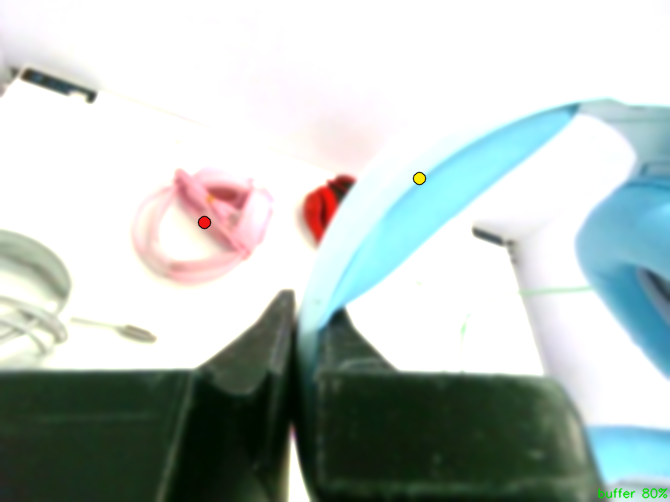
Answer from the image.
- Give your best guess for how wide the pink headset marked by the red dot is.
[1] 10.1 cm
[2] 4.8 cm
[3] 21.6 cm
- 3
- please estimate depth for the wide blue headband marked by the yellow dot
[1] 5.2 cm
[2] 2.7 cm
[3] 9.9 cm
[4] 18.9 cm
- 3
